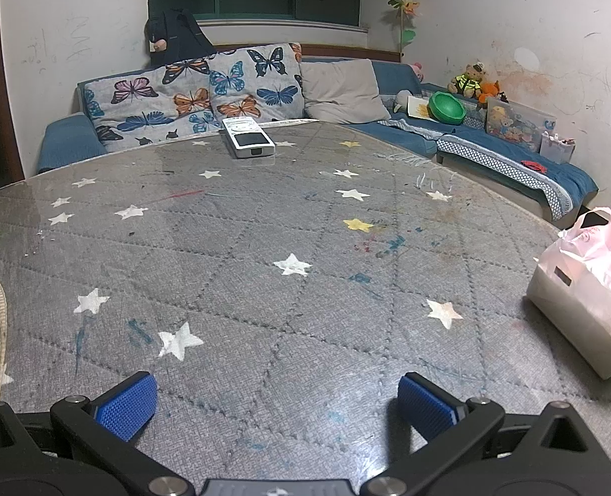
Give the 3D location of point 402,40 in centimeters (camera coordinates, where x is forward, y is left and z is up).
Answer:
(293.9, -90.5, 190.4)

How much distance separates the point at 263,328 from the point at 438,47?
10.739ft

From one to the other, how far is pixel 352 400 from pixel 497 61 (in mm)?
3052

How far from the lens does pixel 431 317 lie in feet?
0.635

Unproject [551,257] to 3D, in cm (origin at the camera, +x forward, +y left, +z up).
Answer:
(18.8, -14.8, -0.2)

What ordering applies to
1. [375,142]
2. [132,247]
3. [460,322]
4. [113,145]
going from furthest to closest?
[113,145], [375,142], [132,247], [460,322]

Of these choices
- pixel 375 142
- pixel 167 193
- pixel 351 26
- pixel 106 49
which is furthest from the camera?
pixel 351 26

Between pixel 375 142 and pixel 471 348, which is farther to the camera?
pixel 375 142

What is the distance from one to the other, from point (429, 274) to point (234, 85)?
1.850 metres

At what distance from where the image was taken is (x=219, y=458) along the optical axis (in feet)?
0.389

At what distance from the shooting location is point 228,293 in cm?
20.2

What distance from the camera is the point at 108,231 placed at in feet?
0.849

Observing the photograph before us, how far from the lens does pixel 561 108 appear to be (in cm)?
206.0

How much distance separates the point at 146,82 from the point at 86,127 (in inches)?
19.31

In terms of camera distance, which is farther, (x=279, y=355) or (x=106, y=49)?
(x=106, y=49)

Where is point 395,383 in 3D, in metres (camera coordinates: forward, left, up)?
(0.154, -0.041, -0.059)

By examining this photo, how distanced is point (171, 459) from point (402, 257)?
0.612ft

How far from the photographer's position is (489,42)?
7.583 ft

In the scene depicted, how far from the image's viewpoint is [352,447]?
0.126 m

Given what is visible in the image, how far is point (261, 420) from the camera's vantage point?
135 millimetres

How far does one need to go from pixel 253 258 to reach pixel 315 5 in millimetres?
3501

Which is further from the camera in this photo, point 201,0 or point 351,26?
point 351,26

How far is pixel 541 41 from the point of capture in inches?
77.65
